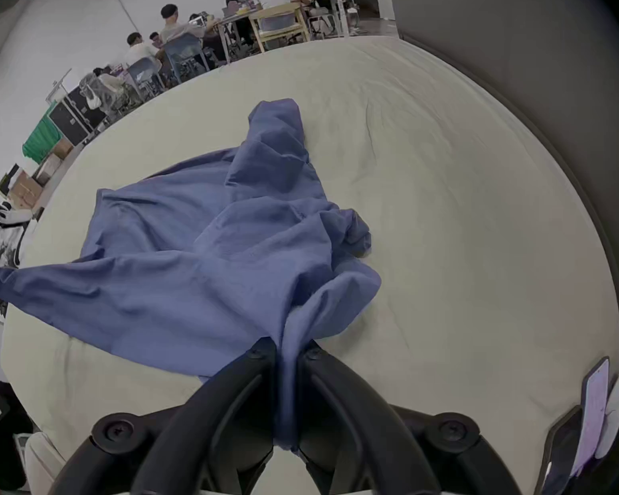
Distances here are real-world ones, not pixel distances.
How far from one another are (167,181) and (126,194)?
120 mm

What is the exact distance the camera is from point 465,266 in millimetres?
210

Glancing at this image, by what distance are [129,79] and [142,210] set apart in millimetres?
3823

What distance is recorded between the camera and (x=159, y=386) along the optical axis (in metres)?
0.193

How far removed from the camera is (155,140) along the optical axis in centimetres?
50.2

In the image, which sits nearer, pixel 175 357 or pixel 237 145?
pixel 175 357

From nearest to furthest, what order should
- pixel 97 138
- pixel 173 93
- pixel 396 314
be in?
1. pixel 396 314
2. pixel 173 93
3. pixel 97 138

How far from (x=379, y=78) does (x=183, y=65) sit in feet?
10.128

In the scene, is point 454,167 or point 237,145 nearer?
point 454,167

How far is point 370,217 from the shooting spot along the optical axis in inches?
10.16

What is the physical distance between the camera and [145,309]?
0.222 metres

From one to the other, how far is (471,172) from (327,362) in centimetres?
33.0

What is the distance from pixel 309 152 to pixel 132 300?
33.2 centimetres

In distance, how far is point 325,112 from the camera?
1.263 feet

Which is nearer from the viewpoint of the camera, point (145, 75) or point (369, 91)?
point (369, 91)

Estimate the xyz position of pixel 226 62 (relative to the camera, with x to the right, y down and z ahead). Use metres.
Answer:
(-1.121, -2.697, 2.417)

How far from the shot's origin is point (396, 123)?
337 mm

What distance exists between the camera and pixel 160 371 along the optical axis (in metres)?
0.202

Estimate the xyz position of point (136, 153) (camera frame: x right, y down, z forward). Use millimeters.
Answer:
(-497, -279, 495)

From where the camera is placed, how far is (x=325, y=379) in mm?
77

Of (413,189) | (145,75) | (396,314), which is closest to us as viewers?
(396,314)

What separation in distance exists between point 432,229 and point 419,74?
0.491 metres

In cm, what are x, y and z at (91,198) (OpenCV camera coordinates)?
(-64.3, -15.2, 45.2)
